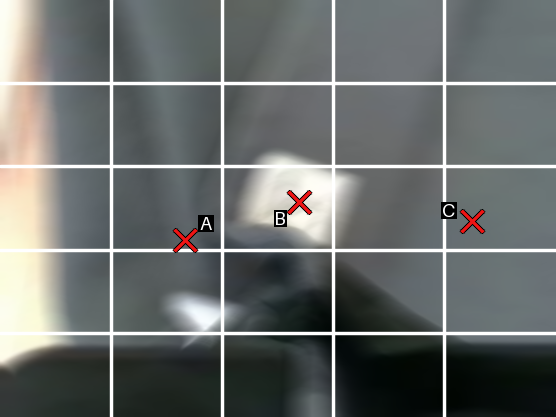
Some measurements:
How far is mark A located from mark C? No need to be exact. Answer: 10 centimeters
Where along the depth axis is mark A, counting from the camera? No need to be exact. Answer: 12 centimeters
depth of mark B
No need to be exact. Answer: 12 centimeters
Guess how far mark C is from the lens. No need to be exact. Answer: 14 centimeters
